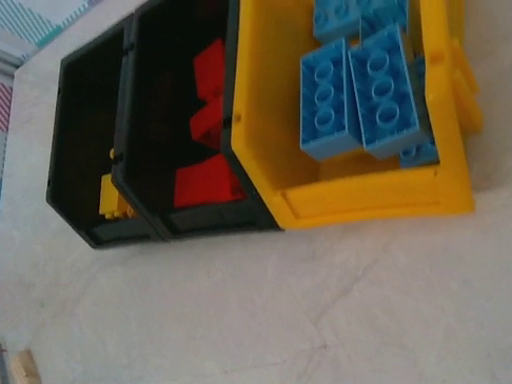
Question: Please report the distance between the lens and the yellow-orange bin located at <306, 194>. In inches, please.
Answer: 9.6 inches.

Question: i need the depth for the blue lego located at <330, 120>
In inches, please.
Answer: 9.6 inches.

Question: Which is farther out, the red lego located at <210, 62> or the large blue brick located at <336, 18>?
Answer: The red lego.

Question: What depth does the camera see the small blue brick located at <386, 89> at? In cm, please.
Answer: 22.9 centimeters.

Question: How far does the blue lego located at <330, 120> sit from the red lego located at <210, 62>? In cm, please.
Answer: 14.6 centimeters.

